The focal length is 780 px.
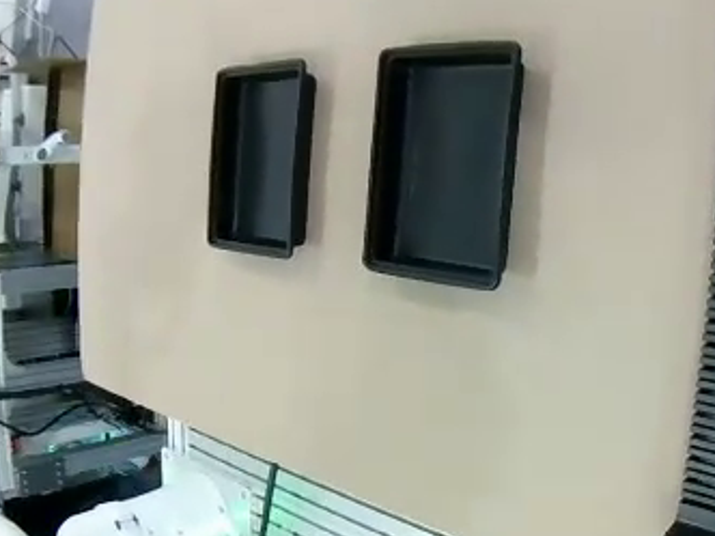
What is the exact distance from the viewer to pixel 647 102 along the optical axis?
0.511m

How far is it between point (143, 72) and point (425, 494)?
0.649m

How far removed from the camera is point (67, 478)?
2.172 metres

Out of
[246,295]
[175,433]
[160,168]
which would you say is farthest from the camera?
[175,433]

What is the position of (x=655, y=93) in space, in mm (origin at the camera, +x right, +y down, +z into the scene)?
(204, -128, 506)

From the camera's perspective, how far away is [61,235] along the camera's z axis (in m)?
2.343

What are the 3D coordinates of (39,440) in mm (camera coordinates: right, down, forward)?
(-965, 484, 2151)

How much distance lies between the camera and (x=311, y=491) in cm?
99.1

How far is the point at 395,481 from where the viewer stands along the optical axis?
0.696 meters

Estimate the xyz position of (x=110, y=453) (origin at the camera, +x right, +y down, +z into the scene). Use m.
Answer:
(-0.782, 0.553, 2.286)

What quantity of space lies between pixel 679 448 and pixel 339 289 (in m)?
0.353

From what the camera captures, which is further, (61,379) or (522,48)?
(61,379)

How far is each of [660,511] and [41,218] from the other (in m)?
2.291

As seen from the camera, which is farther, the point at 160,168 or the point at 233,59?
the point at 160,168

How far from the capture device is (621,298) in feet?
1.746

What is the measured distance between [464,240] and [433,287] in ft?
0.174

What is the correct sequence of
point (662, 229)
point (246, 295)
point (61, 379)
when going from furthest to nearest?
point (61, 379)
point (246, 295)
point (662, 229)

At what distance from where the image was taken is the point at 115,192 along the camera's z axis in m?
1.033

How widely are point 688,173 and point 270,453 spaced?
1.748 feet

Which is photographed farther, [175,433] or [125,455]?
[125,455]

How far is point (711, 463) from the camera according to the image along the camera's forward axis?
464mm

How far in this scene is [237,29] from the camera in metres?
0.830

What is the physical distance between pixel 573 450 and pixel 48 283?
71.95 inches
